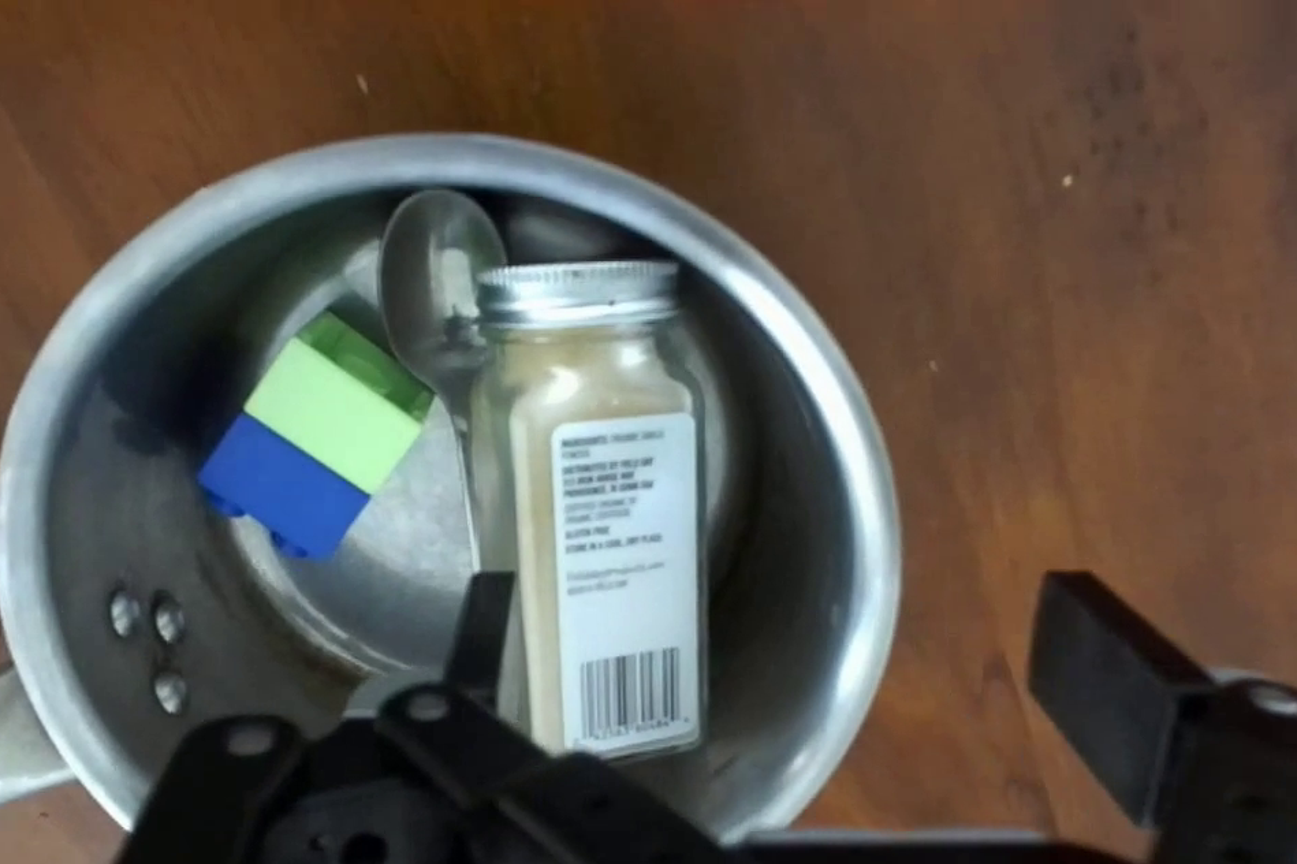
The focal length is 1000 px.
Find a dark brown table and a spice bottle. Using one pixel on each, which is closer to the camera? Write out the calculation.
Dark brown table: pixel (1080, 342), depth ≈ 24.9 cm
Spice bottle: pixel (607, 548), depth ≈ 19.9 cm
Comparison: 19.9 < 24.9
Closer to the camera: spice bottle
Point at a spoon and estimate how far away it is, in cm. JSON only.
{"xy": [436, 295], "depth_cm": 19.9}
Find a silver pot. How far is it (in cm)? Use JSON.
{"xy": [874, 548], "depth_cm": 17.0}
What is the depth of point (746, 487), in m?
0.230
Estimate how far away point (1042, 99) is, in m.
0.229
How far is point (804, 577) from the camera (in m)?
0.201
